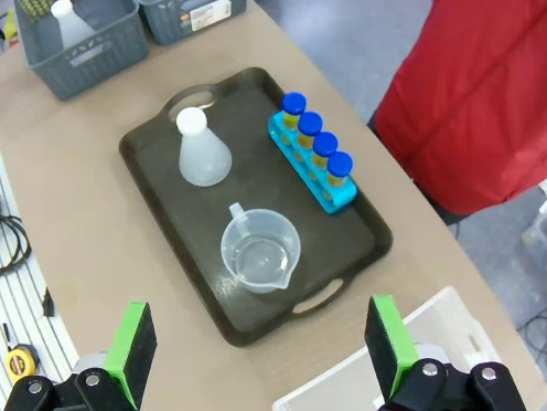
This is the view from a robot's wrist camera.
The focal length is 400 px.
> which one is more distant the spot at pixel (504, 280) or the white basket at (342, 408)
The spot at pixel (504, 280) is more distant.
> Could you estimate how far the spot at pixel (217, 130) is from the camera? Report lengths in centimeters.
Approximately 65.7 cm.
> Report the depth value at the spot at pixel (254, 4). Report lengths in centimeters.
That's 76.6 cm.
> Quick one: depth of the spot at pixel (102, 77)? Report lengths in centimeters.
Roughly 68.5 cm from the viewpoint.
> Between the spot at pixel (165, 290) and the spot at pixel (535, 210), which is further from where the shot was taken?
It would be the spot at pixel (535, 210).
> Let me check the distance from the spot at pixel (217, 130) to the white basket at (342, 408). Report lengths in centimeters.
They're about 47.7 cm apart.
